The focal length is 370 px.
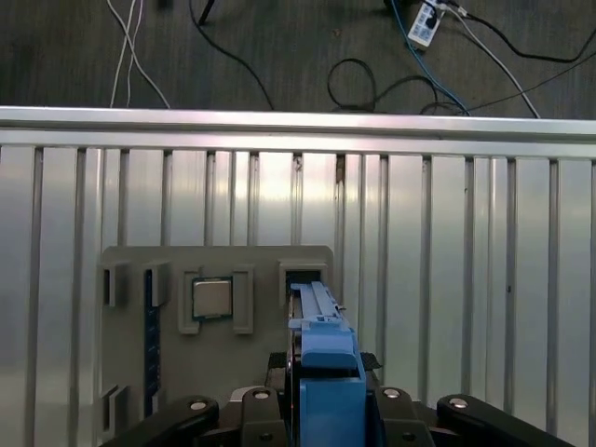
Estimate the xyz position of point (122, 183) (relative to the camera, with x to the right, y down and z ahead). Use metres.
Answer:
(-0.162, -0.041, 0.344)

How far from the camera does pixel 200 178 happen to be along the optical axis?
341mm

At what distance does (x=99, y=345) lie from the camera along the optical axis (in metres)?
0.34

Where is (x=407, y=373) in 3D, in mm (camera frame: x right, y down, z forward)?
(103, 135, 338)

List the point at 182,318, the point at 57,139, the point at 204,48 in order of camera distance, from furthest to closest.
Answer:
1. the point at 204,48
2. the point at 57,139
3. the point at 182,318

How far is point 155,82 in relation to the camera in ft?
3.91

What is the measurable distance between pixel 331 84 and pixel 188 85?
462 mm

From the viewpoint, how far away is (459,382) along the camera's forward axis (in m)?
0.34

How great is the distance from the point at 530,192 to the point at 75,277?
431mm

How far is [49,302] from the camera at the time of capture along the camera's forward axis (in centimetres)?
33.8

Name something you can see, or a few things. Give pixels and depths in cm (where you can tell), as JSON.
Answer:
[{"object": "disk", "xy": [315, 313]}, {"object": "grey holder", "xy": [215, 264], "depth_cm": 32.8}]

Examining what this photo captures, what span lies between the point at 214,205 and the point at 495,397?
315 mm

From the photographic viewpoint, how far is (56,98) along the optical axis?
119.2cm

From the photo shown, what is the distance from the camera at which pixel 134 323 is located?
1.076ft

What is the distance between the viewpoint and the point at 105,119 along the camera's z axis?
0.34 meters

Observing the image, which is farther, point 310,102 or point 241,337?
point 310,102

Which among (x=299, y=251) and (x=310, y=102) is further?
(x=310, y=102)

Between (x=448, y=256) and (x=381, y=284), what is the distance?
67mm
